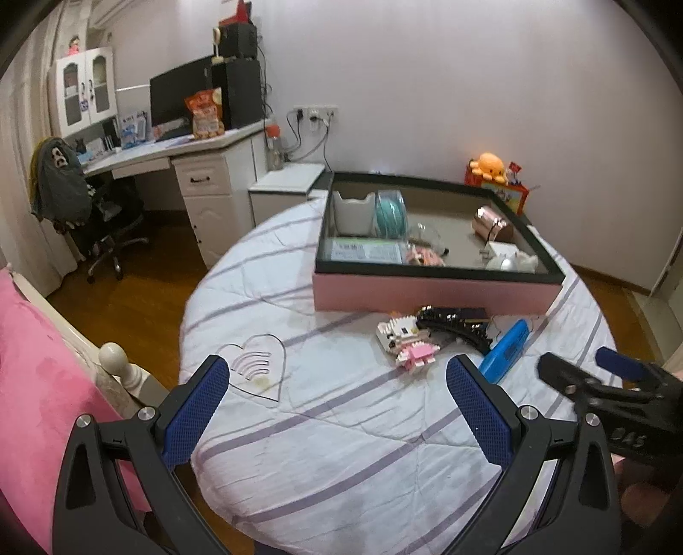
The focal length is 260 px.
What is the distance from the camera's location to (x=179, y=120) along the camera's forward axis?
1.234 metres

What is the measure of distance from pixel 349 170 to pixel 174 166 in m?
0.937

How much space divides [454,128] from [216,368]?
58.60 inches

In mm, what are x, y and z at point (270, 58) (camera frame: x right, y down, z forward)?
(-348, -1201, 1008)

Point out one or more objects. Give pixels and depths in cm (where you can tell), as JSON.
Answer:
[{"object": "blue case", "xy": [508, 348], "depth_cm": 19.6}, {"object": "orange plush", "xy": [491, 167], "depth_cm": 102.2}, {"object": "black toothed hair clip", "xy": [453, 327], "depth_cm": 21.1}, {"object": "desk", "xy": [171, 154], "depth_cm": 91.8}, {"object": "pink bed", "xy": [39, 380]}]

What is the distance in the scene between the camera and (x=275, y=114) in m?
1.240

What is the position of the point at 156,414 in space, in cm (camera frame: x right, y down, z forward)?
(-5.7, 4.3, 6.2)

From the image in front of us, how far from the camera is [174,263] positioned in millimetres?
1417

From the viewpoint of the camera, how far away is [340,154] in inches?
53.26

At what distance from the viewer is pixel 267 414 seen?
6.80 inches

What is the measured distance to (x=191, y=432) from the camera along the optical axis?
6.9cm

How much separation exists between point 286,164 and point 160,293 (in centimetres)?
103.8

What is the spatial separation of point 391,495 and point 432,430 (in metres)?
0.058

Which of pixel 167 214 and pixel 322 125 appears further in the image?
pixel 167 214

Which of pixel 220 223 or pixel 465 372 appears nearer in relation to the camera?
pixel 465 372

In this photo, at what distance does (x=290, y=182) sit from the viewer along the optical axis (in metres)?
1.214

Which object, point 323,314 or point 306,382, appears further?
point 323,314

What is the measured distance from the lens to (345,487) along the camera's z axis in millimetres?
133
